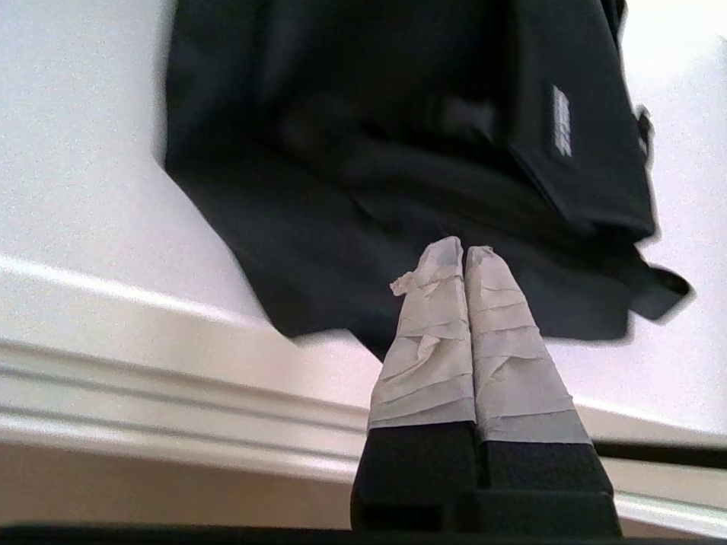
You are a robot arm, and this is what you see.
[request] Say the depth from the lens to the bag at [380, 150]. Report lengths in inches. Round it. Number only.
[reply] 11
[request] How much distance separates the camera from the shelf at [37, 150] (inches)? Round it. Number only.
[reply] 10
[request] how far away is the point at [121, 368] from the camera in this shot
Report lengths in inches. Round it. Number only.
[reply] 26
